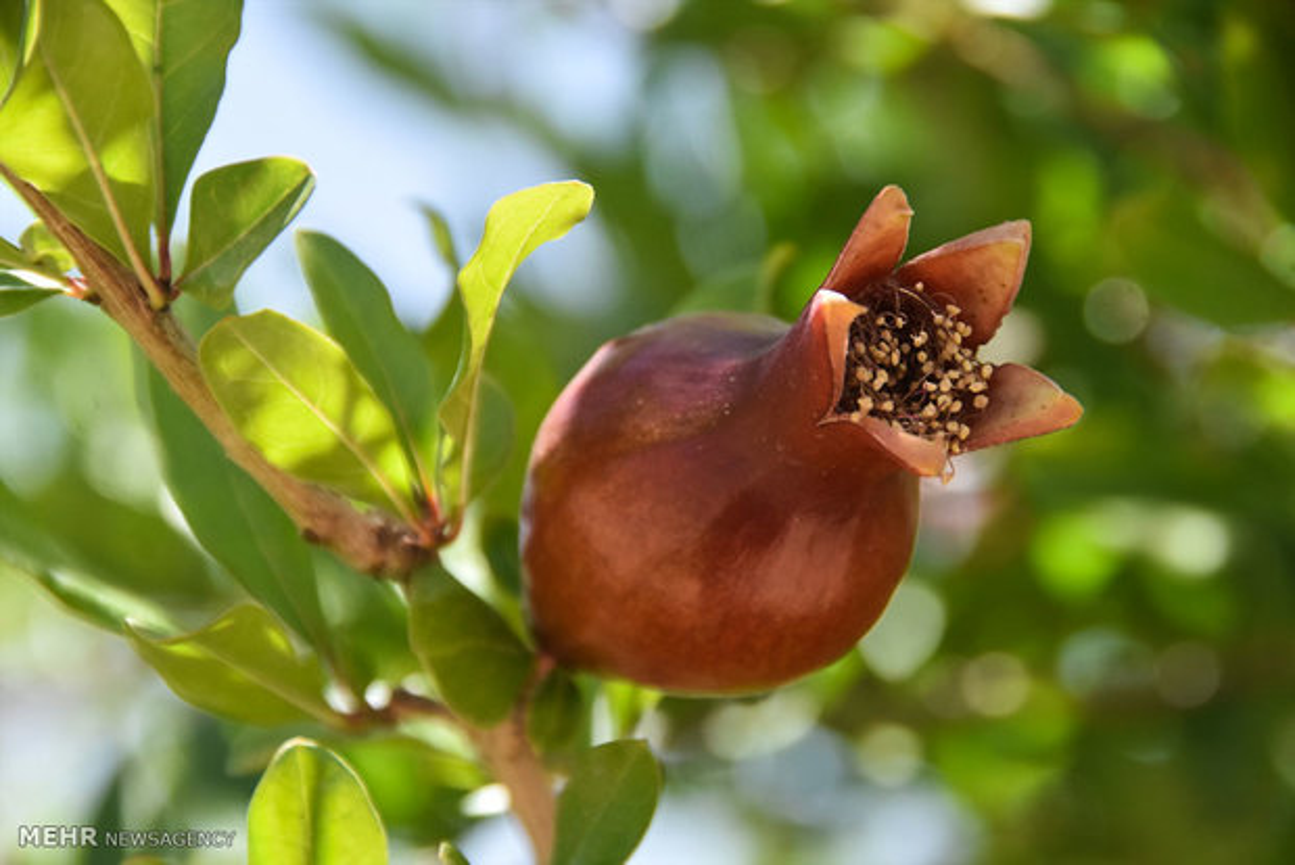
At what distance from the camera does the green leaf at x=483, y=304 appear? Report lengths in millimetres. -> 303 millimeters
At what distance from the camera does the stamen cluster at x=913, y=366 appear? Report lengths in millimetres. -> 318 millimeters
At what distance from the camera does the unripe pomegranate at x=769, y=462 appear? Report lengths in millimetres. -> 303 millimeters
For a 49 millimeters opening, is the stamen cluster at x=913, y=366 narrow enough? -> Yes
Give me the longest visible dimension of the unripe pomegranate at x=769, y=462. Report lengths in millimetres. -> 80 millimeters
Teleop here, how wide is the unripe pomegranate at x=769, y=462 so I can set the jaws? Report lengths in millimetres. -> 46 millimeters
